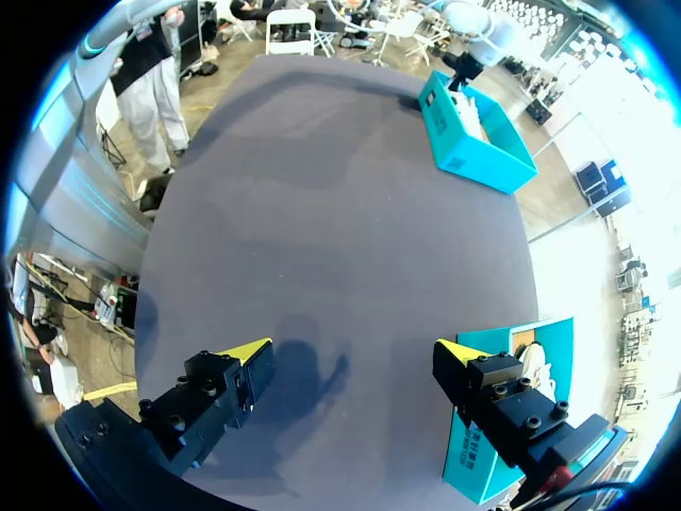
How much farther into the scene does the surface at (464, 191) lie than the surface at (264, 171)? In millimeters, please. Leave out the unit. 114
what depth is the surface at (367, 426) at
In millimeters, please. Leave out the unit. 317
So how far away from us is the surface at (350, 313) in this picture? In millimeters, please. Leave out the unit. 371
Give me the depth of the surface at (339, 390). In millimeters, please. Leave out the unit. 329
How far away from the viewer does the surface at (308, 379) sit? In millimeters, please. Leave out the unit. 323
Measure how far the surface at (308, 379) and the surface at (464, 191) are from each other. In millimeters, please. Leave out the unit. 565
